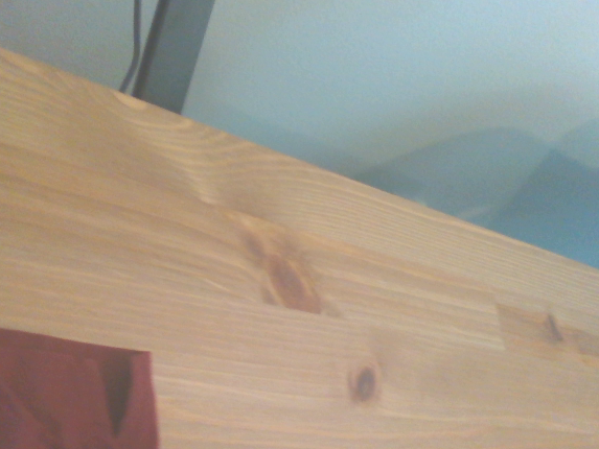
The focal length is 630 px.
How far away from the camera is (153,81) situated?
36.0 cm

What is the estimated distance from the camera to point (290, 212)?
333 millimetres

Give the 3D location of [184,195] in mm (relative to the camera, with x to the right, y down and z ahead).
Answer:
(-53, -13, 293)

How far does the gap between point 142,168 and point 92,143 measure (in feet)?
0.08

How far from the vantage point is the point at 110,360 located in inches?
9.52

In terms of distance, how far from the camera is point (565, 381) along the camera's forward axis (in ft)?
1.45

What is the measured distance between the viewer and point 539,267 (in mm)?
479

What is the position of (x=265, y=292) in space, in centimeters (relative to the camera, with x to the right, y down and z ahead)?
(-1.7, 3.3, 30.2)

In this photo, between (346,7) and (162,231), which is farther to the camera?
(346,7)

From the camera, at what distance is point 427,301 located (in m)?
0.38

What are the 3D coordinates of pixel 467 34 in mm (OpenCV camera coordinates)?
(183, -206, 698)

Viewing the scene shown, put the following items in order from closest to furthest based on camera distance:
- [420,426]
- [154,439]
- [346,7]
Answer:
[154,439], [420,426], [346,7]

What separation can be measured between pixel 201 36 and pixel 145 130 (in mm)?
96

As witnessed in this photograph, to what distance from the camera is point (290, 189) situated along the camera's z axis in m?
0.34

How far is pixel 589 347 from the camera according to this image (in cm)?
48.1

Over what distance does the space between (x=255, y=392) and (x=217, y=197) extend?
9.4cm

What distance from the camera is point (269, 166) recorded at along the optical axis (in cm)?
33.6

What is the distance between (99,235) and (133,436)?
0.266 feet

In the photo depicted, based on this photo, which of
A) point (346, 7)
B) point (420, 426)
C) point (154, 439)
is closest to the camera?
point (154, 439)

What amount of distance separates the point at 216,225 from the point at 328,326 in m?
0.08

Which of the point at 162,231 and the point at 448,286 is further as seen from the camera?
the point at 448,286

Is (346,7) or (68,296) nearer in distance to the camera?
(68,296)

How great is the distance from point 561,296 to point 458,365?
154mm
